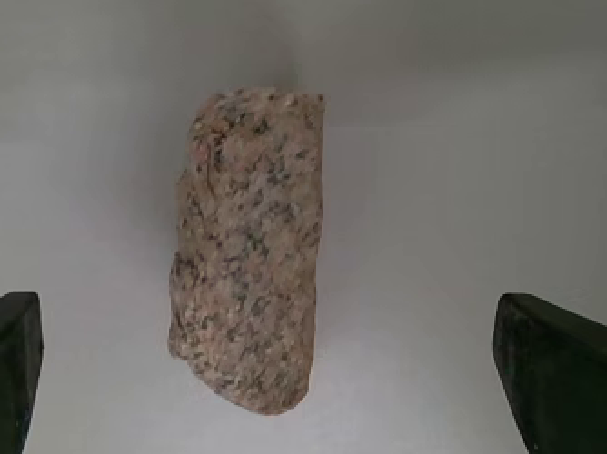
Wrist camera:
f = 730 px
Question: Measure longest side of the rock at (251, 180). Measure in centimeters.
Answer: 5.6 cm.

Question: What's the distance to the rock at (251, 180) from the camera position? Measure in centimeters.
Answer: 12.1 cm.

